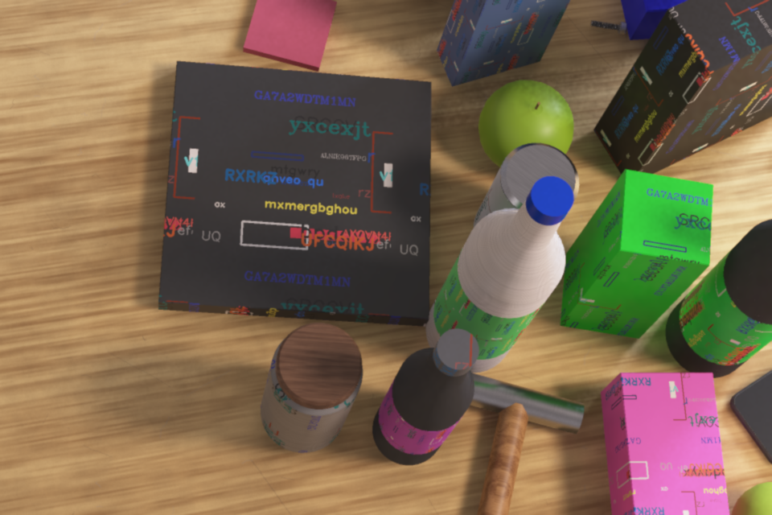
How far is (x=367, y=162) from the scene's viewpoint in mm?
1361

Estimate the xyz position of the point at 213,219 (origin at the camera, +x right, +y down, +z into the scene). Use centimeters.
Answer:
(-14.7, -3.2, 132.2)

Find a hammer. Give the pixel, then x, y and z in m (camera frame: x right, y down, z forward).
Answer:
(513, 431), at (0.106, 0.144, 1.289)

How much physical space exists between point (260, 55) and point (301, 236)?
0.612 feet

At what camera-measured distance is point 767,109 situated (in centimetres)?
142.0

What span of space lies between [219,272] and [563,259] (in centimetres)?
30.7

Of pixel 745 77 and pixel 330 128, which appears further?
pixel 330 128

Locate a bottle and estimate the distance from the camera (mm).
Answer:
[504,273], 1138 mm

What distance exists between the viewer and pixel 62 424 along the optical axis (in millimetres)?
1264

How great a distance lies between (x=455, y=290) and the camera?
1.21 metres

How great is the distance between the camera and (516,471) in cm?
128.5

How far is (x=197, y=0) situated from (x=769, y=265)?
576mm

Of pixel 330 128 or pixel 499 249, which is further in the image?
pixel 330 128

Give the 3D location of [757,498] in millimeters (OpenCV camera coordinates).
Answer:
(303, 196, 1268)

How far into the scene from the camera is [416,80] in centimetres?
139.6

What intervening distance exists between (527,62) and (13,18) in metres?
0.47

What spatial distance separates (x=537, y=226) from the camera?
108.0 centimetres

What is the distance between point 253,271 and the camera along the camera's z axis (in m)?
1.31

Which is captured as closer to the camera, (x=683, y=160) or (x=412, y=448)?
(x=412, y=448)
